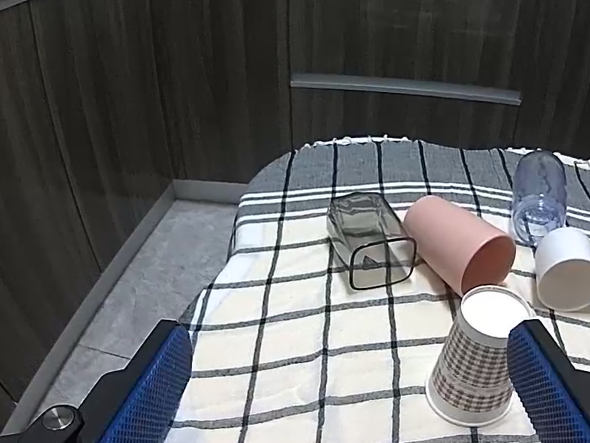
Side to side, the width of the pink cup located at (471,254) is about 3 inches.
The physical length of the pink cup located at (471,254) comes to roughly 5 inches.
Comparing the white cup located at (570,277) with the houndstooth paper cup located at (467,391), the object at greater depth is the white cup.
